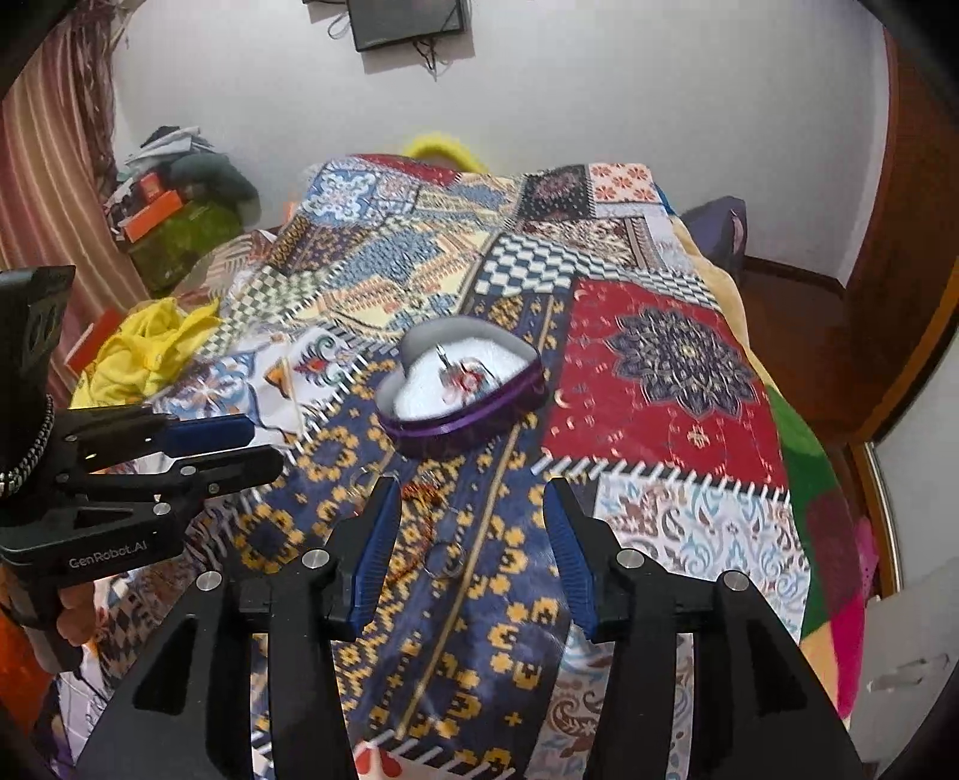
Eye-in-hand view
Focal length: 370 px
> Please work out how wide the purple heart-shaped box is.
3.9 in.
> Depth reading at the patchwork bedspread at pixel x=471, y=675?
4.8 in.
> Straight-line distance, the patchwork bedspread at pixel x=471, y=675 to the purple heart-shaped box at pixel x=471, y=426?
5.0 in.
